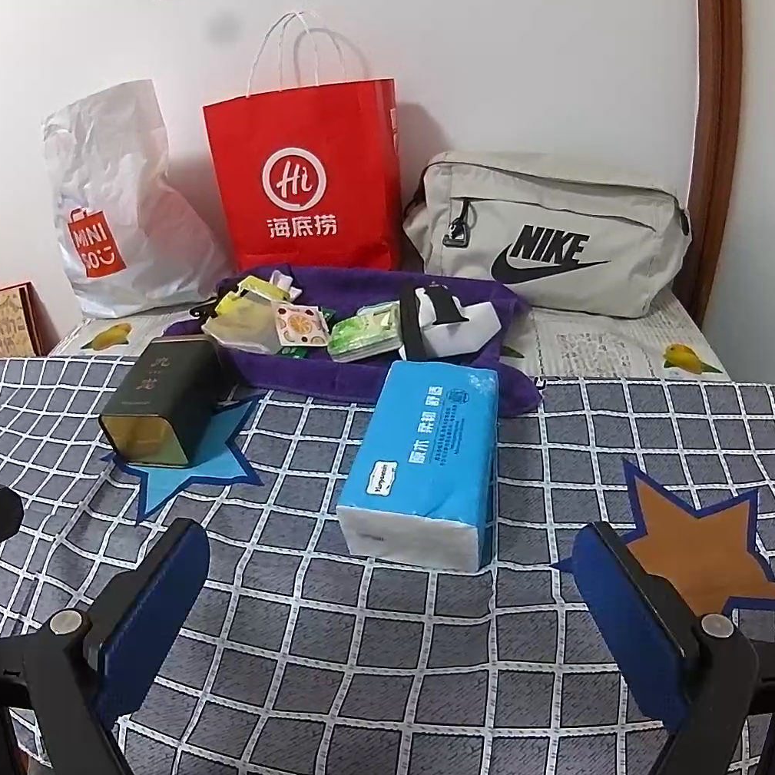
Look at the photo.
Tapping the grey Nike bag at [575, 236] on its right edge sends it which way, toward the centre or away from the centre of the image? -> toward the centre
Suppose a fan blew on the grey Nike bag at [575, 236] from the side that faces away from the centre of the picture. Which way would it get pushed, left or right? -> left
